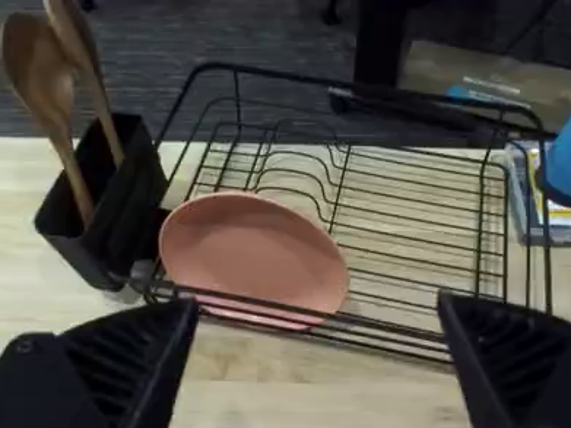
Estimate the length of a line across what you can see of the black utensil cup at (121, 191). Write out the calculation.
Real size ≈ 14.5 cm
Endpoints: (74, 268), (151, 144)
Size in the image = √((151 - 74)² + (268 - 144)²) = 146 px
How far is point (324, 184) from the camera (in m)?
0.648
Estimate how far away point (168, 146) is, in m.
0.686
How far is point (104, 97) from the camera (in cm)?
52.4
